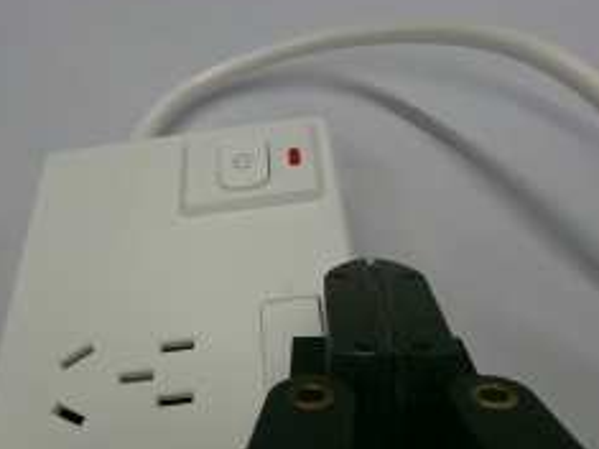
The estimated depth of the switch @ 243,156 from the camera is 0.15 m.
